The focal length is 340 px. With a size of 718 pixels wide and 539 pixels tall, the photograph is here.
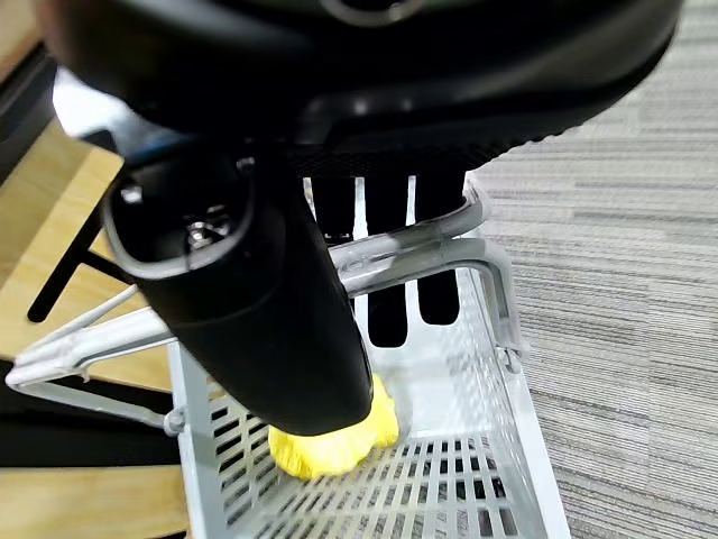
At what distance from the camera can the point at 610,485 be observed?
1.542ft

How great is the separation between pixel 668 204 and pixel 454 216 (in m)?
0.735

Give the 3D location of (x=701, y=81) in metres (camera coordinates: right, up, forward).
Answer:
(0.704, 0.406, 0.675)

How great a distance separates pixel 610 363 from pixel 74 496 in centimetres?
73.3

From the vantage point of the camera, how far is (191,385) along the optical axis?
28.1cm

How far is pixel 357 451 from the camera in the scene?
0.348 m

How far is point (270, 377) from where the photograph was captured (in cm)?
6.9

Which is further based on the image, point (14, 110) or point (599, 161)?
point (599, 161)

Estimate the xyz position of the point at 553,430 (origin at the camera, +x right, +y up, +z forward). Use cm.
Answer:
(30.0, -23.0, 51.9)

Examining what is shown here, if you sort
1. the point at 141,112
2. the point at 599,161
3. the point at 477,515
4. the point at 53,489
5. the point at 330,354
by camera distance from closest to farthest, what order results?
the point at 141,112 < the point at 330,354 < the point at 477,515 < the point at 53,489 < the point at 599,161

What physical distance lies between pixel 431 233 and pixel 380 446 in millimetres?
343

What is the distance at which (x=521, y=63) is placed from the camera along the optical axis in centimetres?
4.3

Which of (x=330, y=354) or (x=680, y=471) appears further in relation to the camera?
(x=680, y=471)

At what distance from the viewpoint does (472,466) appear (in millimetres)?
313

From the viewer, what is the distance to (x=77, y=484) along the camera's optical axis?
367mm

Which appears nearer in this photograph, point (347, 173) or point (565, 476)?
point (347, 173)

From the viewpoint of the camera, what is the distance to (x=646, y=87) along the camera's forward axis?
0.713 m

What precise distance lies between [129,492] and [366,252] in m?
0.512

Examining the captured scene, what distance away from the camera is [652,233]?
1.937 ft

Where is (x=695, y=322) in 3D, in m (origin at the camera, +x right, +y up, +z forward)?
(0.518, -0.066, 0.516)

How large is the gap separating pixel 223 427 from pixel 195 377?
0.172 ft

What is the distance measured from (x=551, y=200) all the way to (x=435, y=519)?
627 millimetres

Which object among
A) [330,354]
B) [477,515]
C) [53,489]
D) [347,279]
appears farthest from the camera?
[53,489]
